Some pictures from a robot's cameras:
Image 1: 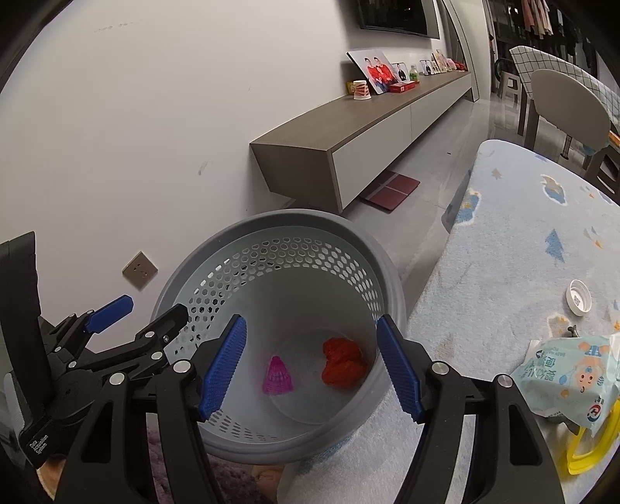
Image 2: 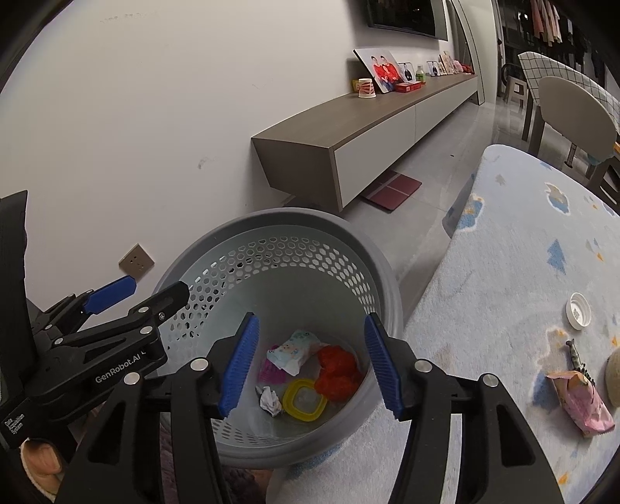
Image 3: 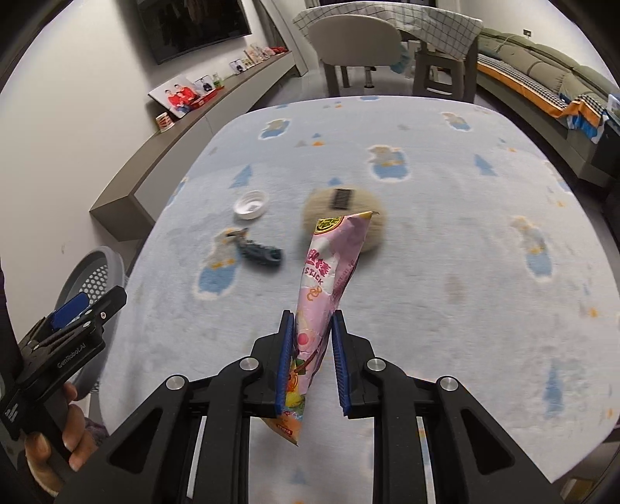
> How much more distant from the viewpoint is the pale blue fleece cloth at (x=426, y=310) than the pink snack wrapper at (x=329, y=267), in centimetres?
About 5 cm.
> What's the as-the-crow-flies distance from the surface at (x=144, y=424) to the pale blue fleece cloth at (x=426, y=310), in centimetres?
About 19 cm.
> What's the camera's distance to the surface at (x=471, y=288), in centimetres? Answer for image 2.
About 18 cm.
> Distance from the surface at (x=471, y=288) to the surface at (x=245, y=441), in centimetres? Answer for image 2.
About 24 cm.
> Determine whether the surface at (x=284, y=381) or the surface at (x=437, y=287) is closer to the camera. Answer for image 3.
The surface at (x=284, y=381).
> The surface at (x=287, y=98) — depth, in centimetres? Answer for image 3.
About 177 cm.
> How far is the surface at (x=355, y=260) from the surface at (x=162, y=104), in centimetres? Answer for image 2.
About 61 cm.
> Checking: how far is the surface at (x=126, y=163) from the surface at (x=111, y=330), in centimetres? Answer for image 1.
About 50 cm.
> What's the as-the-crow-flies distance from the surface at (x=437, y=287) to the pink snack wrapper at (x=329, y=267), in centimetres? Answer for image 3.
About 12 cm.
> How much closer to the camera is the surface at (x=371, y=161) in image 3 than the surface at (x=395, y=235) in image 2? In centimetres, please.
52 cm.
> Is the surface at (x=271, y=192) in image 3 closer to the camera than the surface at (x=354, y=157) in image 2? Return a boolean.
True
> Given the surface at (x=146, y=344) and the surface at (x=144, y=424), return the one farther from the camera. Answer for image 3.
The surface at (x=146, y=344).
